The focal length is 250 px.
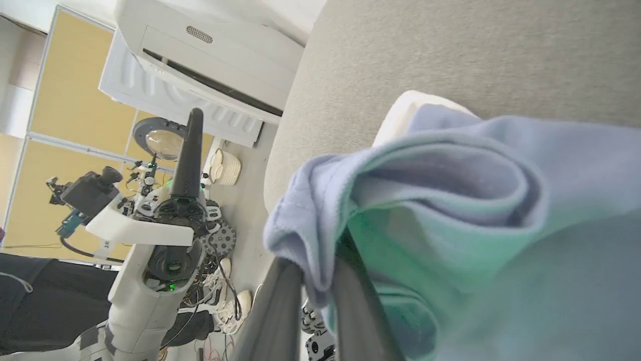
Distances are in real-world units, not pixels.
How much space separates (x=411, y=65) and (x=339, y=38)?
184 mm

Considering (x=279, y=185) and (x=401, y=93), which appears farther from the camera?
(x=279, y=185)

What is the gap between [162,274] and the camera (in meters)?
0.24

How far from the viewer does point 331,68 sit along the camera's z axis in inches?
14.92

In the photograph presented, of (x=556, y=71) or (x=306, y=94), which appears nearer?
(x=556, y=71)

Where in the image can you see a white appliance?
[200,75]

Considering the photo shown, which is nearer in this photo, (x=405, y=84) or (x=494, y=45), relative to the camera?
(x=494, y=45)

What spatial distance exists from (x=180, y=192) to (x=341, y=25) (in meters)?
0.35

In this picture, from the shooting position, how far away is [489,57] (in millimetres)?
189

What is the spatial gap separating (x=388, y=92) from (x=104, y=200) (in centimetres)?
29.9

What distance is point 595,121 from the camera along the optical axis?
131 millimetres

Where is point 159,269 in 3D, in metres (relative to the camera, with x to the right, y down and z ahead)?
(-0.158, 0.089, 0.242)

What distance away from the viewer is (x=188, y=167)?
23.3 centimetres

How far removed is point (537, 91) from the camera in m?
0.16

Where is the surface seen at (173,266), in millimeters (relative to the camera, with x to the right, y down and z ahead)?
(-148, 88, 248)

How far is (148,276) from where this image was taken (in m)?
0.25

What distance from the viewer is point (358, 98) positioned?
0.31 meters

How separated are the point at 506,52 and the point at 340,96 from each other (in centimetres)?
19.7

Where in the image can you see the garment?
(475, 201)
